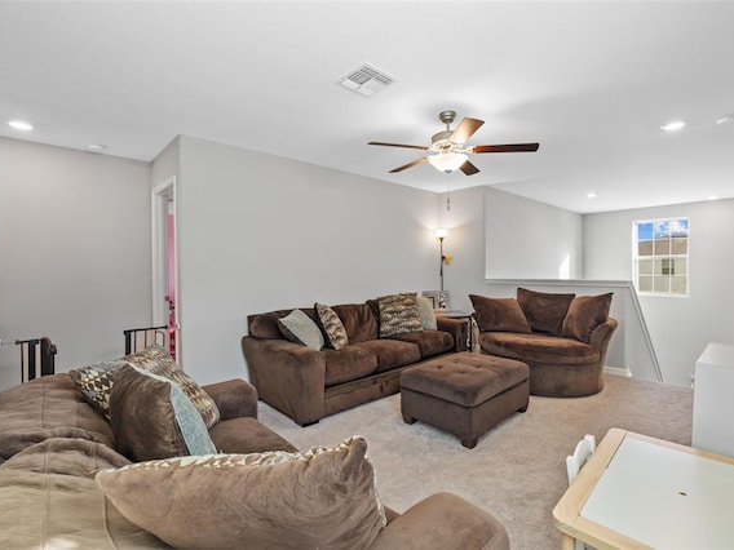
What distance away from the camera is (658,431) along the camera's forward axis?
2687 mm

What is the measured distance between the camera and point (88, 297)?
3868 mm

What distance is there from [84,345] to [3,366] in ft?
2.00

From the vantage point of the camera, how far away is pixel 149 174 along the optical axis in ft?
13.8

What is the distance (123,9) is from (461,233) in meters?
4.64

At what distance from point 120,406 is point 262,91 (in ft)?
6.82

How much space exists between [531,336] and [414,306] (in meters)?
1.38

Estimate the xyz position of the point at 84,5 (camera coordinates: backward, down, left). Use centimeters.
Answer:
(-172, -123, 129)

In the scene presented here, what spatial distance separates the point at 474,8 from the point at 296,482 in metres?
1.98

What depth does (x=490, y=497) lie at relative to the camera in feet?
6.45

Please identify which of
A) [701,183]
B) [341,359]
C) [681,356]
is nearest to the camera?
[341,359]

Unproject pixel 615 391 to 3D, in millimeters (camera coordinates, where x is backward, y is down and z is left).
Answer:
(-3572, 1181, -2518)

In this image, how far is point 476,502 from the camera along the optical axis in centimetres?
192

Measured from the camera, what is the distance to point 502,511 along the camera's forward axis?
185 centimetres

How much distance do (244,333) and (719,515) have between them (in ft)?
11.4

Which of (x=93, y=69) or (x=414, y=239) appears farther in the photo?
(x=414, y=239)

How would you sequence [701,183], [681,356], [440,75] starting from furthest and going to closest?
[681,356]
[701,183]
[440,75]

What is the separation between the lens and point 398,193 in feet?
17.0

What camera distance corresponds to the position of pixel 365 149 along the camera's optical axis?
3.65 meters

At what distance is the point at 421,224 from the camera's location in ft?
18.3

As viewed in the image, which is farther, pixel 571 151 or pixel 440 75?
pixel 571 151

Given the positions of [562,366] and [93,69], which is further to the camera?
[562,366]

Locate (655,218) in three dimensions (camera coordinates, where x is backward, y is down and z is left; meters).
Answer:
(-6.66, -1.06, -5.47)
